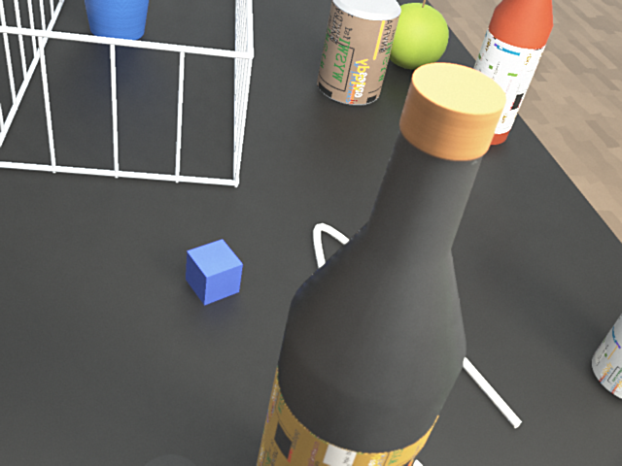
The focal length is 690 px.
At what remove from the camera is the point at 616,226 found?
1.90 meters

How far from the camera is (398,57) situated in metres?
0.84

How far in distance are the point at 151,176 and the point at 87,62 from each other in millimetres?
216

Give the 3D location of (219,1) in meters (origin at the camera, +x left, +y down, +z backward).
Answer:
(0.123, -0.310, -0.930)

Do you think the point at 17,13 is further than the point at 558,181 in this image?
No

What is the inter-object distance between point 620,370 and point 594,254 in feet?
0.55

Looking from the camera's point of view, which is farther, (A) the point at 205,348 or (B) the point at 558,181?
(B) the point at 558,181

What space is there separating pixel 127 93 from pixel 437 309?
0.56 metres

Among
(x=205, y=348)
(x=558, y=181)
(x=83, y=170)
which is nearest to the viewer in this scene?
(x=205, y=348)

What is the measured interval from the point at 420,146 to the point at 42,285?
389 millimetres

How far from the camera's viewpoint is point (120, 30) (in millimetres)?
795

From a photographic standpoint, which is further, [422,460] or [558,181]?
[558,181]

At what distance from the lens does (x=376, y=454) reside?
288mm

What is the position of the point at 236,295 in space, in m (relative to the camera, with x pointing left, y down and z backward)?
(0.058, 0.049, -0.543)

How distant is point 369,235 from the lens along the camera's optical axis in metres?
0.25

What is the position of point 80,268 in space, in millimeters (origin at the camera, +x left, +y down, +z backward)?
(179, 27, -538)

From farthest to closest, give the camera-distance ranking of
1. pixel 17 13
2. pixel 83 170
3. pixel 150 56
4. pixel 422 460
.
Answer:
1. pixel 150 56
2. pixel 17 13
3. pixel 83 170
4. pixel 422 460

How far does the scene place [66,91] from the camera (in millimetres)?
714

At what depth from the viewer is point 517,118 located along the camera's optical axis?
822 mm

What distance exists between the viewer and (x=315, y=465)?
0.989 feet

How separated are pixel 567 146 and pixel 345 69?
5.324 feet

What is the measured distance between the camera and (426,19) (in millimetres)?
819

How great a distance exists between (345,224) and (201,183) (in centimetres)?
13.7
